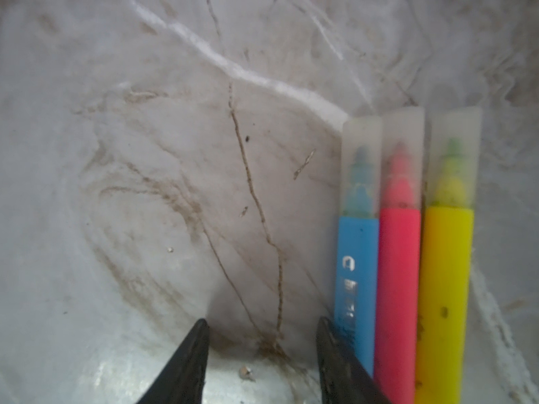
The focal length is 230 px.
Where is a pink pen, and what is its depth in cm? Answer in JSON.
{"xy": [395, 335], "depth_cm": 8.4}
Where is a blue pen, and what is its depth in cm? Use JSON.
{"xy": [354, 310], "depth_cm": 8.5}
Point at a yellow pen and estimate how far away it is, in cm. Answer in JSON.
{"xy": [447, 234], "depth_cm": 8.5}
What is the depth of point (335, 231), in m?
0.098
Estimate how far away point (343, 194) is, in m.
0.095
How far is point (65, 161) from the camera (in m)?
0.099
